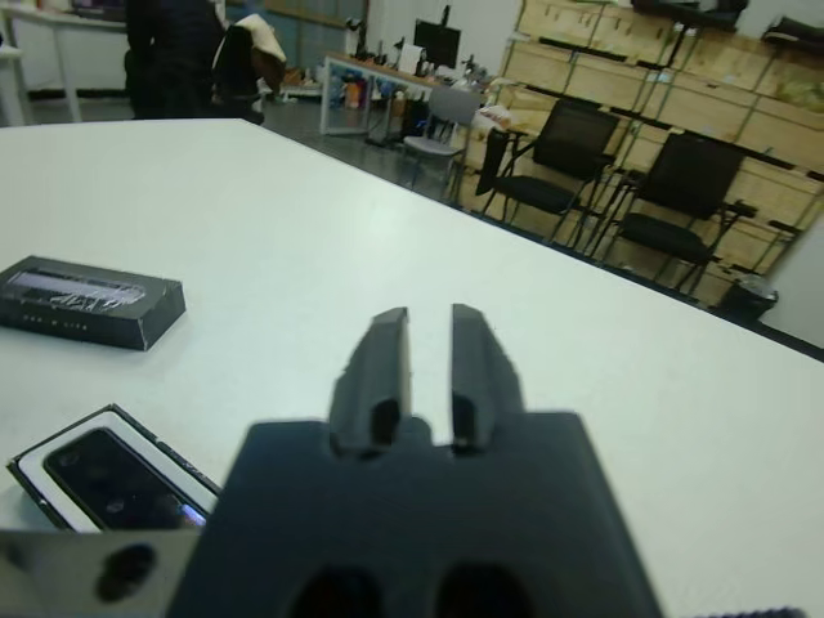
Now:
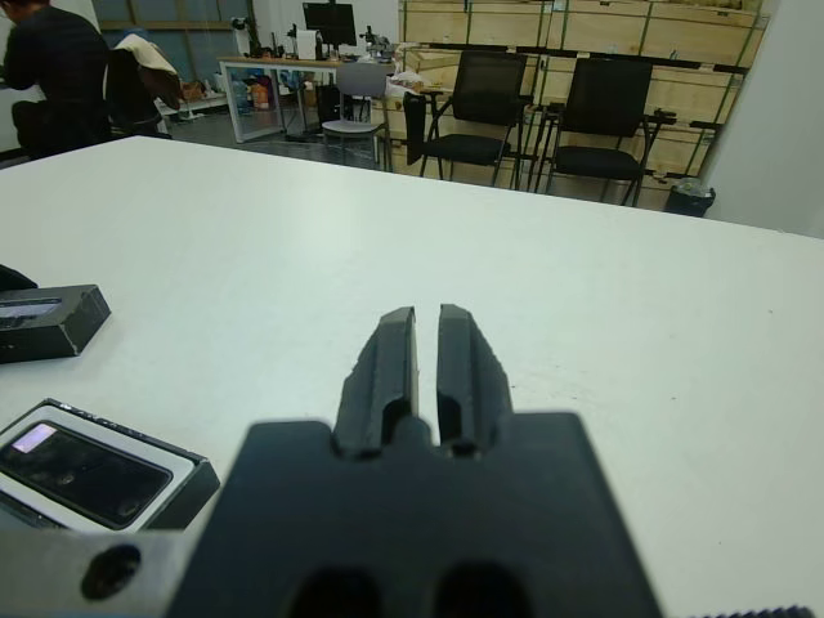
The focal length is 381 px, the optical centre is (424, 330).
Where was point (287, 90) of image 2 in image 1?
[379, 96]
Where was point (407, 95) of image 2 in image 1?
[493, 130]
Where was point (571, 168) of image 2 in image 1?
[636, 235]
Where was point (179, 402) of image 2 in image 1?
[233, 431]
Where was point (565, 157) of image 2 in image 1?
[634, 224]
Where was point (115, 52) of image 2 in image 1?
[234, 28]
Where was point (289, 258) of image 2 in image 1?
[360, 290]
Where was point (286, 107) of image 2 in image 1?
[374, 111]
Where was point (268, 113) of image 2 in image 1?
[356, 113]
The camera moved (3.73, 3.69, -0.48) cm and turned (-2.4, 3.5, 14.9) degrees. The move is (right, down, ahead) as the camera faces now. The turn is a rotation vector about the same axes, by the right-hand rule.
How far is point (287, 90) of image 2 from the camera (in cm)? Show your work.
Same point in image 1: (379, 96)
Lens distortion: small
Without the rotation = (379, 96) rotated by (2.4, -3.5, -14.9) degrees = (290, 94)
Disparity in y = 94 - 90 = 4 px, too small to triangulate
Depth by eye ~ 355.2 cm
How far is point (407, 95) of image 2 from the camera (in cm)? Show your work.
Same point in image 1: (493, 130)
Lens distortion: small
Without the rotation = (493, 130) rotated by (2.4, -3.5, -14.9) degrees = (414, 102)
Disparity in x = 414 - 407 = 7 px, too small to triangulate
Depth by eye ~ 209.9 cm
